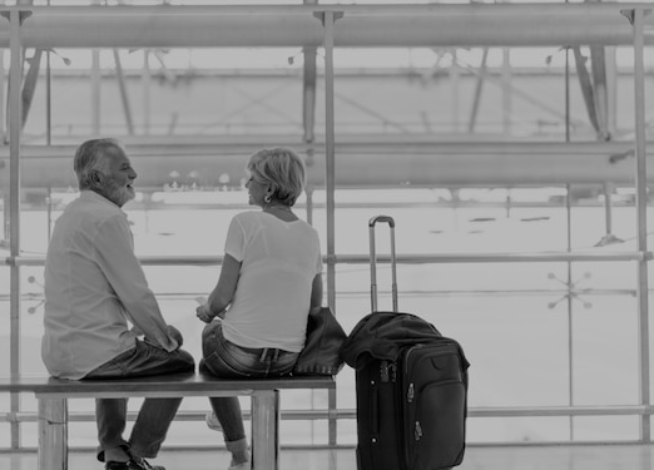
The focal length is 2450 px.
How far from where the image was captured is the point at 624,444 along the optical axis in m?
10.7

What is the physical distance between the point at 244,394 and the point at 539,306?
4.80m

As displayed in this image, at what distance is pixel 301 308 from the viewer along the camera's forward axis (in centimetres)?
806

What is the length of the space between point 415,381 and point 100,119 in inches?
187

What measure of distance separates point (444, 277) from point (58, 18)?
2.32 m

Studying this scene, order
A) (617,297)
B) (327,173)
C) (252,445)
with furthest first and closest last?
(617,297)
(327,173)
(252,445)

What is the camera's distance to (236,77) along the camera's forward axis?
12.2 m

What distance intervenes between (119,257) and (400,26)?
394cm

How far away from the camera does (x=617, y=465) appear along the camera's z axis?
9583 mm

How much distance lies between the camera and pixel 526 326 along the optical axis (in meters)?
12.5

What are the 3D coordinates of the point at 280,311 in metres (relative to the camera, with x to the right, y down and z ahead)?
(-0.15, 0.25, 7.97)

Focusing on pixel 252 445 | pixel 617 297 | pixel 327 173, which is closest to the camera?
pixel 252 445

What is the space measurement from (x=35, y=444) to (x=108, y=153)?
9.66 feet

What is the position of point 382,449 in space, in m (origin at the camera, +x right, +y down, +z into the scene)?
(0.18, 0.70, 8.03)

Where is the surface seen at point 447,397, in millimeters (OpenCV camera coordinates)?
(404, 544, 8168)

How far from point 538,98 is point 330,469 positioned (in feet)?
12.2

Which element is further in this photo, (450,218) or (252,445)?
(450,218)

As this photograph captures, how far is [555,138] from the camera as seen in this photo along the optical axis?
12647mm

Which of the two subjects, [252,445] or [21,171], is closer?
[252,445]

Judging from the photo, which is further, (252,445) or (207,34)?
(207,34)

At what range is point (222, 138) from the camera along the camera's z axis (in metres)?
12.1

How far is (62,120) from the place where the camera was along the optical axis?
1213 centimetres

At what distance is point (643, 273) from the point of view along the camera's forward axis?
1086cm
